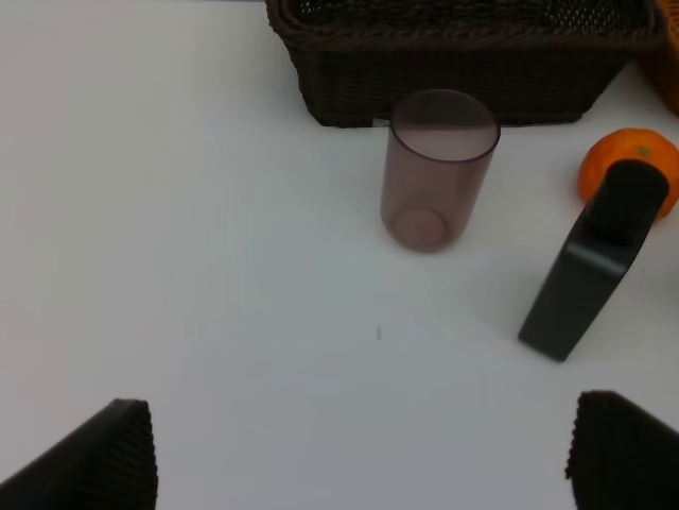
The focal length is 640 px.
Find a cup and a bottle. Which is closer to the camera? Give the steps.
Cup: pixel (437, 171), depth ≈ 38.6 cm
Bottle: pixel (594, 271), depth ≈ 33.9 cm
Depths: 33.9 < 38.6
Answer: bottle
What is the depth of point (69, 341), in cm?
40.0
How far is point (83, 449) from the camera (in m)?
0.095
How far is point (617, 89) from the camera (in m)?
0.579
